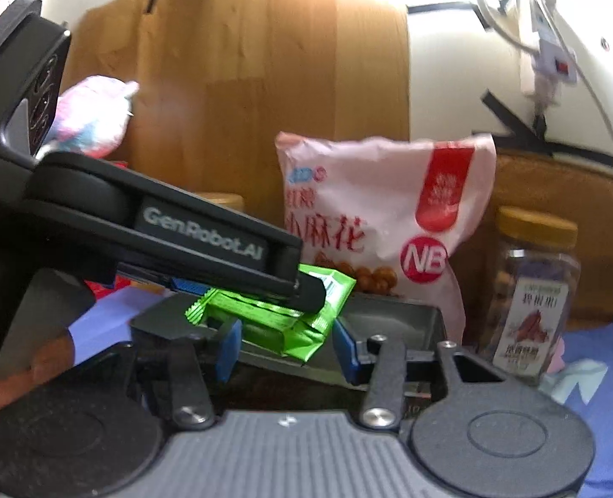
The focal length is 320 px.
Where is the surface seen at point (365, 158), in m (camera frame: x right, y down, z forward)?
(0.058, -0.089, 0.298)

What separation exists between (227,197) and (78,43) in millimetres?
528

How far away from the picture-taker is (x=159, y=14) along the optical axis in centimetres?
36.8

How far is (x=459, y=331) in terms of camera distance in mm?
280

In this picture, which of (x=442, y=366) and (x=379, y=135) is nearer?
(x=442, y=366)

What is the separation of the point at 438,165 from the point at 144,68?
456 millimetres

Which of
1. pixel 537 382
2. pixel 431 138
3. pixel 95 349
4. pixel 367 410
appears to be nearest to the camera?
pixel 367 410

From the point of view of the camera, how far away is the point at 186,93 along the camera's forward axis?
0.390 m

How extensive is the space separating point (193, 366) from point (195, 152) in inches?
15.55

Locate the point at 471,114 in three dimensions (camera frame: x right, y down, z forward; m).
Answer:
(0.195, -0.156, 0.307)

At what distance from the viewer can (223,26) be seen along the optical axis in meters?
0.346

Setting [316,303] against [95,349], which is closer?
[316,303]

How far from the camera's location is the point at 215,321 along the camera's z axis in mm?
153

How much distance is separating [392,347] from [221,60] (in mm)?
418

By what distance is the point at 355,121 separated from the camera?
13.54 inches

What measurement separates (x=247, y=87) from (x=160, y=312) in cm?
29.9

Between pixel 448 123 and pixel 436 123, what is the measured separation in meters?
0.015

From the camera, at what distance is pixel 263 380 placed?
157 mm

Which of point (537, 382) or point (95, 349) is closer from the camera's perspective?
point (537, 382)

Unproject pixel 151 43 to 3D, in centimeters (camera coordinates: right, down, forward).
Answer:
(-24.4, -33.6, 38.5)

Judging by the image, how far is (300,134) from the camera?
36.4 cm

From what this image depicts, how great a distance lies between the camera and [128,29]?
1.267 ft

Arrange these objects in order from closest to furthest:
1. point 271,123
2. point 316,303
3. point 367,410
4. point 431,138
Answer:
point 367,410 → point 316,303 → point 431,138 → point 271,123
